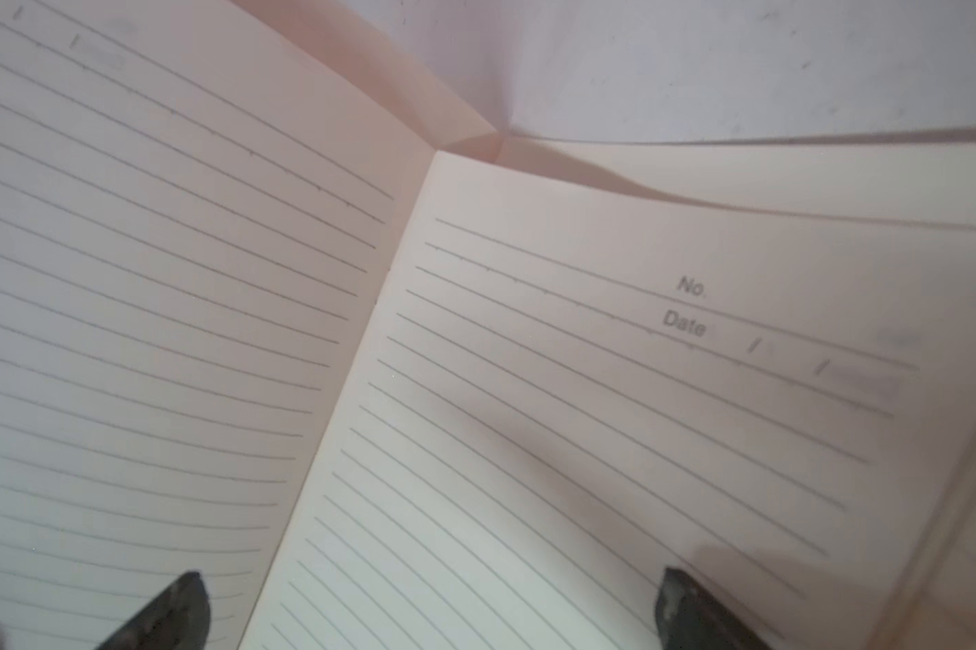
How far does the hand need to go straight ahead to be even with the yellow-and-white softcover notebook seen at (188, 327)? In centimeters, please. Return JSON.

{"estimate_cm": 6.6}

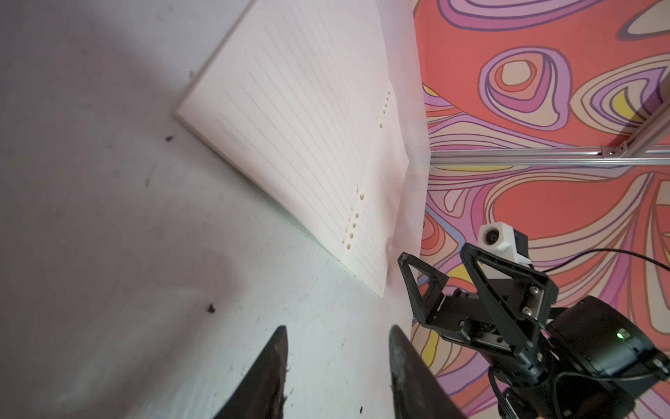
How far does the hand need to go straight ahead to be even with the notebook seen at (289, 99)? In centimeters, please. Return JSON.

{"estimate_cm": 7.2}

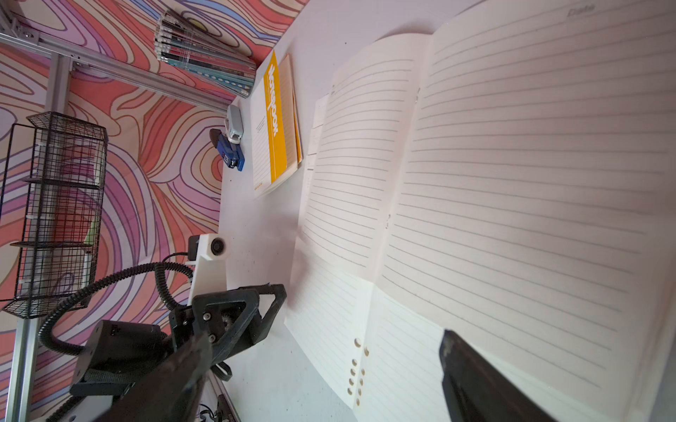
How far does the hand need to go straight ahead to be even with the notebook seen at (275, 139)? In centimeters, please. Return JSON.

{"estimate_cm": 33.6}

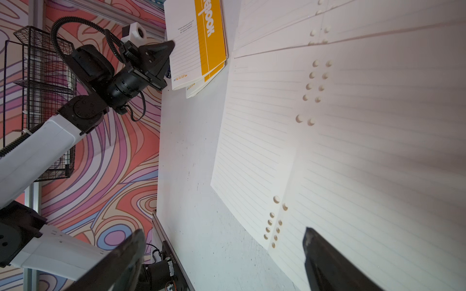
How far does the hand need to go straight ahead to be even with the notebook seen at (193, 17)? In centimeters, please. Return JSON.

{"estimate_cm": 35.4}

